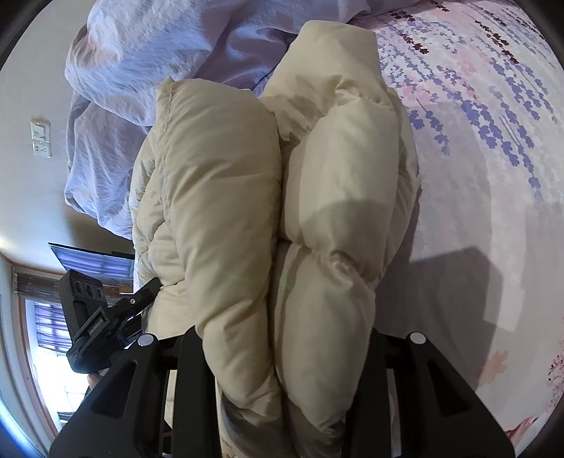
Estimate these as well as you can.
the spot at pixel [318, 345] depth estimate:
5 cm
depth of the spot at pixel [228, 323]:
6 cm
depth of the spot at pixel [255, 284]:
7 cm
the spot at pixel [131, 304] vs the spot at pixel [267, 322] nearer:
The spot at pixel [267, 322]
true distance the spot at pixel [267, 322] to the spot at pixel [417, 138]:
14 cm
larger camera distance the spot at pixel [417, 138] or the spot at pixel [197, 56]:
The spot at pixel [197, 56]
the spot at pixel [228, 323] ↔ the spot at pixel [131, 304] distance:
17 cm
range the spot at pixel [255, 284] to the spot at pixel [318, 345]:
3 cm
